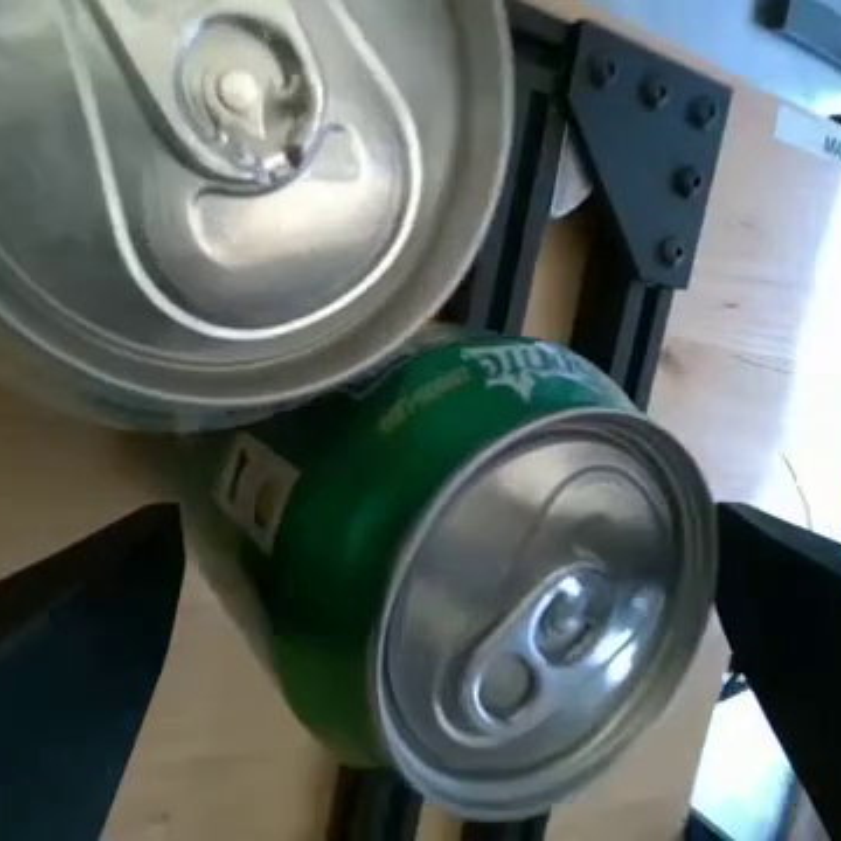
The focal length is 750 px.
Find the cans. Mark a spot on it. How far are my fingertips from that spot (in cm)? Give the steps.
Where the fingertips would meet: at (456, 548), depth ≈ 10.9 cm
Cans: at (515, 587), depth ≈ 9.4 cm
Forward = object depth - fingertip depth = 9.4 - 10.9 = -1.5 cm
Right of the fingertips ≈ 0.6 cm
Down from the fingertips ≈ 0.2 cm
Straight-line distance = √(forward² + right² + down²) = √((-1.5)² + 0.6² + 0.2²) = 1.6 cm
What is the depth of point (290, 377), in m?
0.08
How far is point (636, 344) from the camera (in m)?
0.24
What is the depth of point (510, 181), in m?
0.20
